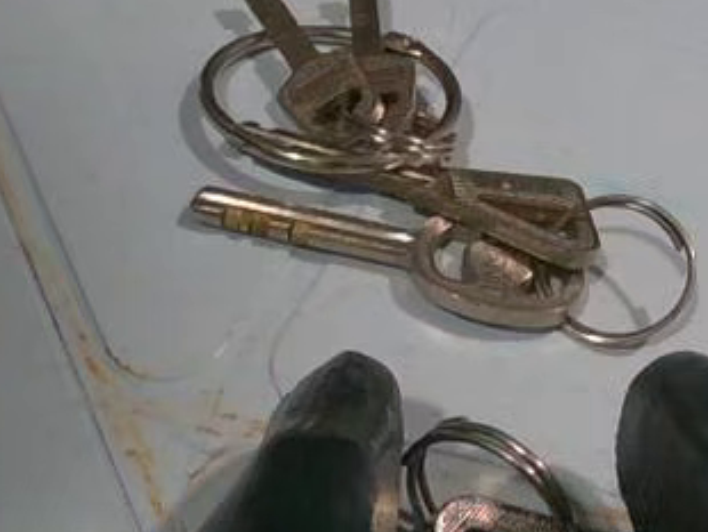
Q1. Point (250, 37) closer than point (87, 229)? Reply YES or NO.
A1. NO

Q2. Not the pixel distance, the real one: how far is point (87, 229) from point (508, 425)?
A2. 0.062 m

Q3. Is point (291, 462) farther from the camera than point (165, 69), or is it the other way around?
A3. Point (165, 69)

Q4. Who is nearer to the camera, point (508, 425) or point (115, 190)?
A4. Point (508, 425)

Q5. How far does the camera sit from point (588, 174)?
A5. 0.144 m

